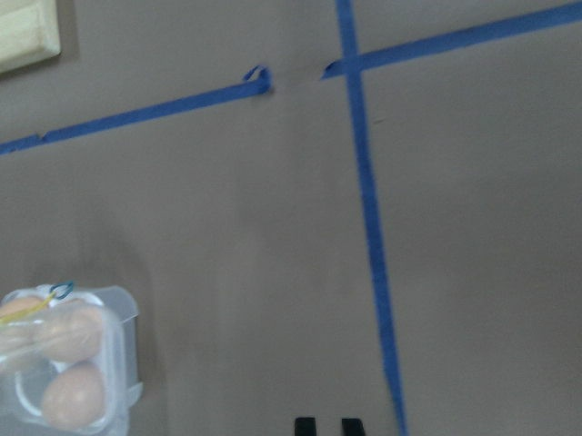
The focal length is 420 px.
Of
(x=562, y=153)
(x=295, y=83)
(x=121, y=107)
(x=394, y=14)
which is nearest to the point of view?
(x=562, y=153)

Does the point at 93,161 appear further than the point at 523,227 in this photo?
Yes

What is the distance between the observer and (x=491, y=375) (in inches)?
9.54

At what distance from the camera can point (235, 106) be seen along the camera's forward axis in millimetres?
290

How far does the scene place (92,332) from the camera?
29.1 centimetres

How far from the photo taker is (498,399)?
241 millimetres

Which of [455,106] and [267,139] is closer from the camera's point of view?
[455,106]

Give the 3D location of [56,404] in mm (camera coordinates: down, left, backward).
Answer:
(132, 165, -294)

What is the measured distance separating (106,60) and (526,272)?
0.327 meters

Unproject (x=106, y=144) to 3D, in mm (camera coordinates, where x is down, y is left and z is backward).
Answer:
(-56, 145, -329)

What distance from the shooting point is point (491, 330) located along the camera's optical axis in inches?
9.50

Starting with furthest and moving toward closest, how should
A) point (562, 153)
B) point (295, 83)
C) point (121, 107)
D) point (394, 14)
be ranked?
point (121, 107)
point (295, 83)
point (394, 14)
point (562, 153)

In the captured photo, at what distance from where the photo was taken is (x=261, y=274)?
289mm

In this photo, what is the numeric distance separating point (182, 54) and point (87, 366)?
0.232 metres

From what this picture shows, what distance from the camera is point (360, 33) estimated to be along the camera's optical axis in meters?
0.259

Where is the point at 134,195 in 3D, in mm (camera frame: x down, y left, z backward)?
(-16, 121, -323)

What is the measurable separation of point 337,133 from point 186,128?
11.2 cm

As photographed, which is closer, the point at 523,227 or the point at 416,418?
the point at 523,227

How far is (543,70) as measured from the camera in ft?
0.742

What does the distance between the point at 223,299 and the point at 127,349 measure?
0.295ft

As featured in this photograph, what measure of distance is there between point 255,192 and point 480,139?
144 mm

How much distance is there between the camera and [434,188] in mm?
248

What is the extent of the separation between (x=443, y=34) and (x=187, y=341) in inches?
10.50
